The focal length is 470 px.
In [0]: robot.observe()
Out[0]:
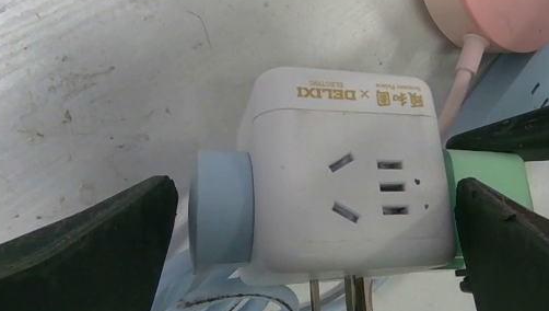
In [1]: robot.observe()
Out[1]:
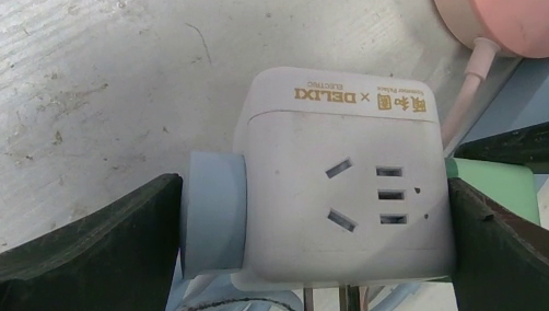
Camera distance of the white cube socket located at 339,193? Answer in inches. 4.7 in.
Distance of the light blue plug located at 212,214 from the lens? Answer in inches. 4.8 in.
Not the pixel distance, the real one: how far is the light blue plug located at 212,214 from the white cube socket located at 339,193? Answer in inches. 1.3 in.
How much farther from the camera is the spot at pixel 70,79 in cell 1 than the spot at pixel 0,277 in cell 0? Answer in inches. 4.0 in.
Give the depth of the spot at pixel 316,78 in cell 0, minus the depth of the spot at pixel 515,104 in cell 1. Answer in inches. -4.0 in.
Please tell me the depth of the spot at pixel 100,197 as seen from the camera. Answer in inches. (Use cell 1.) 7.7 in.
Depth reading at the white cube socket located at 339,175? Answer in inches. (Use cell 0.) 4.9 in.
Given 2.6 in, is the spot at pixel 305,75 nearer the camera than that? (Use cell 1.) No.
